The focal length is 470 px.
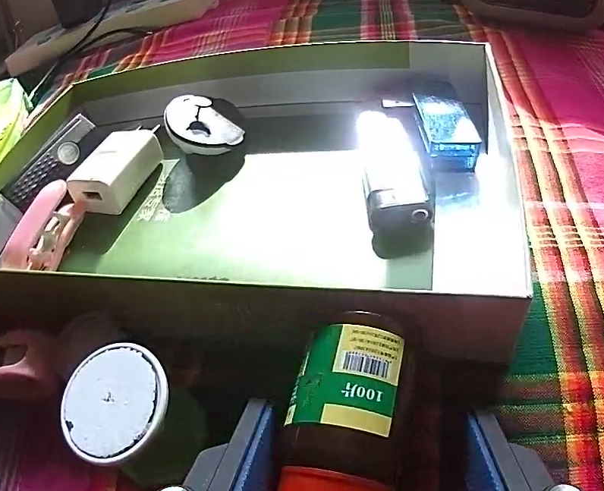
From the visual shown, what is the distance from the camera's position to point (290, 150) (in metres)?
0.214

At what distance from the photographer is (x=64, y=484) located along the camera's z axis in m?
0.126

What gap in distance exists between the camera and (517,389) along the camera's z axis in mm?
120

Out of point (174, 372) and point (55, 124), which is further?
point (55, 124)

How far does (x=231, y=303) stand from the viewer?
0.414ft

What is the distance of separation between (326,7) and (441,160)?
25.0 cm

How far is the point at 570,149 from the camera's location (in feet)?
0.614

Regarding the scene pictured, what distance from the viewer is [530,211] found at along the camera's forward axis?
0.166m

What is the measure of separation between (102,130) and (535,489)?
289mm

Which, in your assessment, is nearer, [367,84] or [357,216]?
[357,216]

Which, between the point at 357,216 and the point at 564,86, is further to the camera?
the point at 564,86

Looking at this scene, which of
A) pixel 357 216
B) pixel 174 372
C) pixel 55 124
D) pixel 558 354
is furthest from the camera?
pixel 55 124

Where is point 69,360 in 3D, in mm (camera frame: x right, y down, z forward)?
(-79, 36, 139)

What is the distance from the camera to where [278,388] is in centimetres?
13.7

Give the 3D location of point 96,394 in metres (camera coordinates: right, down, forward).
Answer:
(-0.055, 0.037, 0.110)

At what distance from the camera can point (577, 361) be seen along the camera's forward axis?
12.1 centimetres

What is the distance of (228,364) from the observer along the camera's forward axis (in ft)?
0.477

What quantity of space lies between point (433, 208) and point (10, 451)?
0.184 metres

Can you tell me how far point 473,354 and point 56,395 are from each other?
0.476 ft

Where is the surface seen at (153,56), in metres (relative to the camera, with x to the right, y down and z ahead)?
(-0.125, -0.156, 0.350)

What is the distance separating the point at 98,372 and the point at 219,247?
0.077 metres

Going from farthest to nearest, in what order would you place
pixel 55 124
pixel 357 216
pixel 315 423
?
pixel 55 124 > pixel 357 216 > pixel 315 423

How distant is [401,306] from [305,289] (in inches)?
0.95
